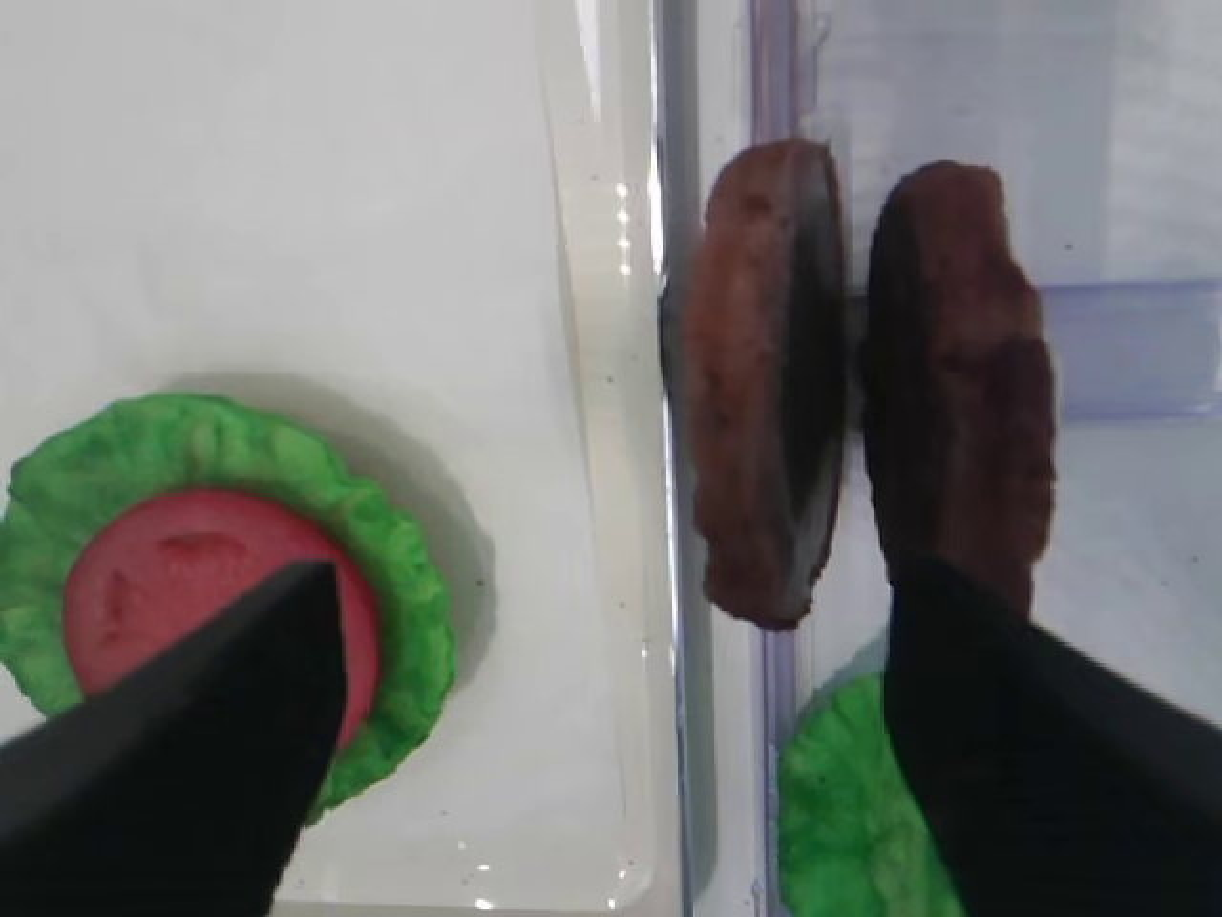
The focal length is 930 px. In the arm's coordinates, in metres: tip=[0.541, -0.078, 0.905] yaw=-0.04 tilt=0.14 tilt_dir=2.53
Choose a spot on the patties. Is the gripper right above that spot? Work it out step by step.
Patties: at (764, 404)
Spot straight below the gripper: (665, 389)
Error right in the image ≈ 0.019 m
Error up in the image ≈ 0.021 m
Image right, in the arm's axes = (cos(yaw), sin(yaw)) = (cos(-0.04), sin(-0.04)) = (0.999, -0.040)
Image up, in the arm's axes = (-sin(yaw), cos(yaw)) = (0.040, 0.999)
Move = error right × image right + error up × image up = 0.019 × (0.999, -0.040) + 0.021 × (0.040, 0.999) = (0.020, 0.020) m
Goal = tip + move = (0.541, -0.078) + (0.020, 0.020) = (0.561, -0.058) m
Length of the move = √(0.020² + 0.020²) = 0.028 m
Lined up (within 0.02 m)? 0.028 ≥ 0.02, so no
